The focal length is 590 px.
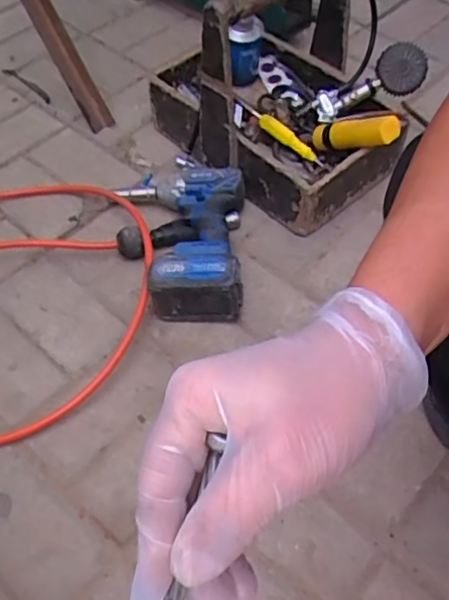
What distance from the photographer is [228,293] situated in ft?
2.336

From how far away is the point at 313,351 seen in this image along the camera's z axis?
227 mm

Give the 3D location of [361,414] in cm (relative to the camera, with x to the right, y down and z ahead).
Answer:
(5.1, 4.3, 21.8)

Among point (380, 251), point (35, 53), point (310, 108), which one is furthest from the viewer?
point (35, 53)

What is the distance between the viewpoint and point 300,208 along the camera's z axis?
795 mm

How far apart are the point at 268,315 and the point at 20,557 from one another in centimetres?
39.9

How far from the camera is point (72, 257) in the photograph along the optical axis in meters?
0.818

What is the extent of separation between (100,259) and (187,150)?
216 millimetres

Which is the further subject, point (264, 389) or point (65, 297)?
point (65, 297)

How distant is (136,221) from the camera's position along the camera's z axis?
79.9 centimetres

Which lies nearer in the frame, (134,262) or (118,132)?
(134,262)

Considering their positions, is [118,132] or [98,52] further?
[98,52]

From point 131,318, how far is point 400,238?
0.557 meters

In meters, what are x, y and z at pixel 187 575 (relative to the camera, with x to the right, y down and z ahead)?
(-0.013, 0.100, 0.211)

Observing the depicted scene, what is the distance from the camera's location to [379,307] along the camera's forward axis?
0.765ft

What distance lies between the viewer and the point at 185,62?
35.88 inches

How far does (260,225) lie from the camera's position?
0.864 metres

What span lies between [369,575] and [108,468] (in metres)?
0.301

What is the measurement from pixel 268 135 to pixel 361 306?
2.220 feet

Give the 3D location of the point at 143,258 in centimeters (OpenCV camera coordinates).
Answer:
(-11.0, -5.6, 79.8)

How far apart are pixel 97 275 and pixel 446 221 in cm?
60.9

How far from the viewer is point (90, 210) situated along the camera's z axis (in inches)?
34.54

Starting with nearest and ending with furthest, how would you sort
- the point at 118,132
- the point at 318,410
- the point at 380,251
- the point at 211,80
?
the point at 318,410
the point at 380,251
the point at 211,80
the point at 118,132
